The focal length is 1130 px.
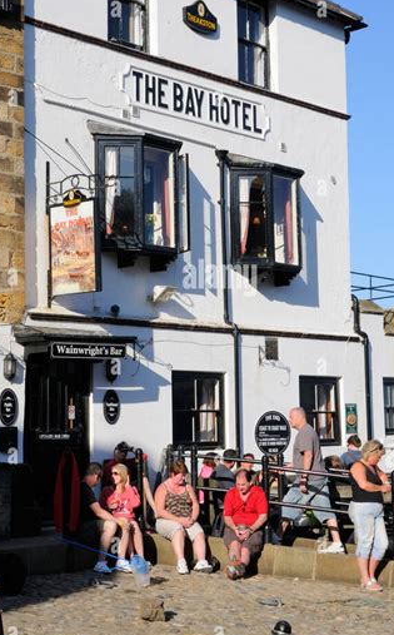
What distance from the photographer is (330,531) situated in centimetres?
1470

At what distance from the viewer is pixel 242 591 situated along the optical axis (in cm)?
1281

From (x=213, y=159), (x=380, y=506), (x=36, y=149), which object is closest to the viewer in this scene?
(x=380, y=506)

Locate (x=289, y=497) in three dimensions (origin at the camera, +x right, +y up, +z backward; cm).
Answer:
(125, -244, -1534)

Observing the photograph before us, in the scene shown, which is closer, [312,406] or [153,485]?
[153,485]

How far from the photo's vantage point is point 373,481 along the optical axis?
13130 millimetres

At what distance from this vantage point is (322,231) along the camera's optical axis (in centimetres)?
2110

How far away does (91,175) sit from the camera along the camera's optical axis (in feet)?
53.1

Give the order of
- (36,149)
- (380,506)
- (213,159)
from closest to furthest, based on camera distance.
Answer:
(380,506) < (36,149) < (213,159)

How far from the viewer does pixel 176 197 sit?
58.2ft

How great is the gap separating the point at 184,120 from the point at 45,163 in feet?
10.6

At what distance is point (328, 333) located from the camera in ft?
68.6

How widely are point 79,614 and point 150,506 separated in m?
4.51

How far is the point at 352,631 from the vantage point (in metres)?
10.8

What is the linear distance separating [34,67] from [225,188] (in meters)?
4.26

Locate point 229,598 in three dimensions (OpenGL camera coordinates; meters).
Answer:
(0.36, -3.07, -12.42)

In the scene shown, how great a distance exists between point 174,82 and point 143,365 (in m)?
4.70

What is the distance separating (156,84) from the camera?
18.0 meters

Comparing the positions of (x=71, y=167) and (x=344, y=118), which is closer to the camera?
(x=71, y=167)

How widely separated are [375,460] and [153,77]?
7.72 meters

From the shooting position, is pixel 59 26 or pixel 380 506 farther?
pixel 59 26

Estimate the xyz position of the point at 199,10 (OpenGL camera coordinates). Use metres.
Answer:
(0.04, 5.15, -18.98)

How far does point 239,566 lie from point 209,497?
9.24 feet
